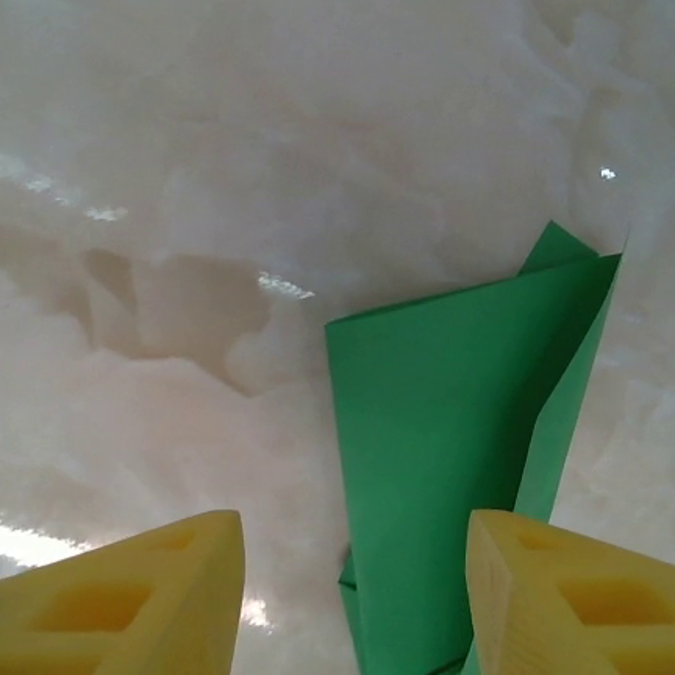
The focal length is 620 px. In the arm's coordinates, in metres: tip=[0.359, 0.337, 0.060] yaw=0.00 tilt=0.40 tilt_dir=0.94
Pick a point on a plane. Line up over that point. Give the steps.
Plane: pixel (455, 396)
Where the gripper would land: (302, 430)
Gap right in the image ≈ 0.038 m
Gap up in the image ≈ 0.006 m
Image right, in the arm's axes = (cos(yaw), sin(yaw)) = (cos(0.00), sin(0.00)) = (1.000, 0.000)
Image up, in the arm's axes = (-sin(yaw), cos(yaw)) = (0.000, 1.000)
Move = gap right * image right + gap up * image up = 0.038 * (1.000, 0.000) + 0.006 * (0.000, 1.000) = (0.038, 0.006) m
Target = tip + move = (0.359, 0.337) + (0.038, 0.006) = (0.397, 0.343) m
Length of the move = sqrt(0.038^2 + 0.006^2) = 0.038 m
Lined up already (within 0.02 m)? 0.038 >= 0.02, so no
